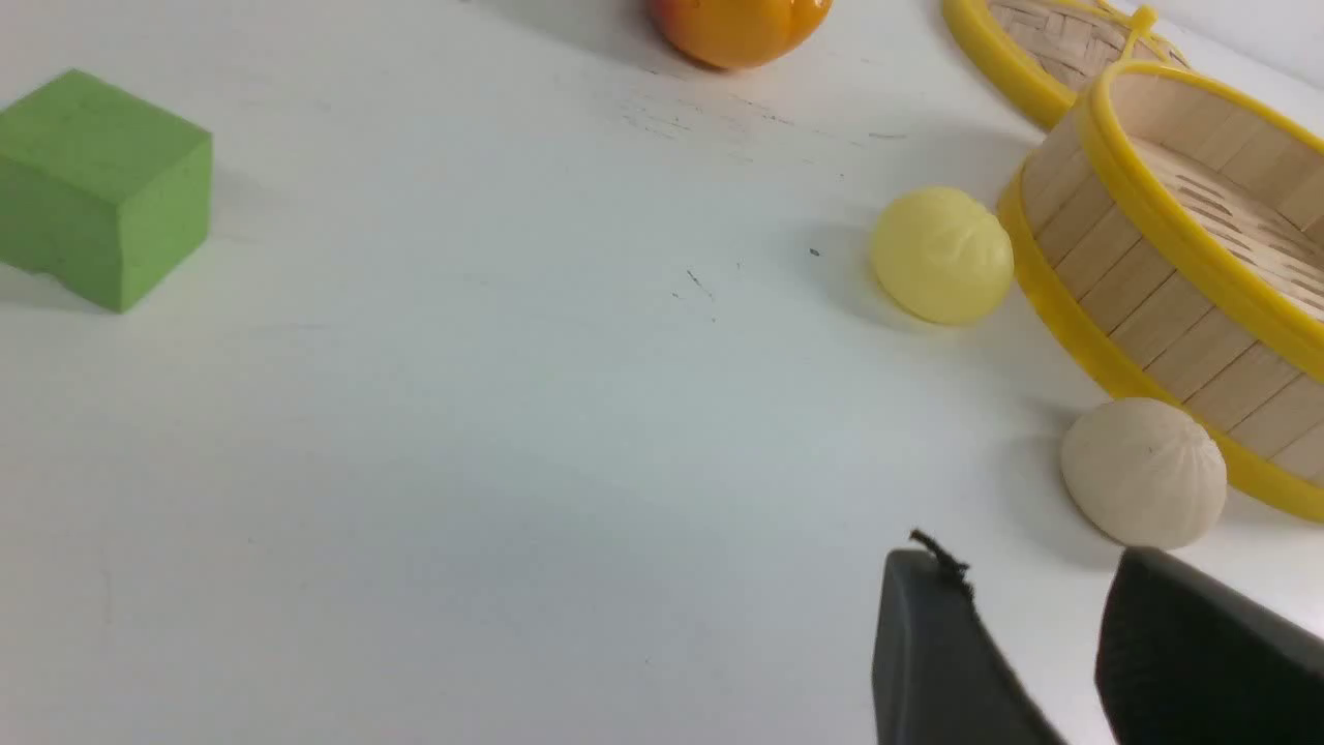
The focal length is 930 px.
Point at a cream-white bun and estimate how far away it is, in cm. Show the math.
Pixel: (1143, 473)
Edge pixels: (1092, 524), (1195, 422)
Size in the image = √((1195 - 1092)² + (524 - 422)²) = 145 px
Actual size ≈ 4.5 cm
Depth = focal length × actual size / size in the image = 930 × 4.5 / 145 = 28.9 cm
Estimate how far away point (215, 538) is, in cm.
19.4
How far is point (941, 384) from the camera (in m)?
0.331
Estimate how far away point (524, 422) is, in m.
0.246
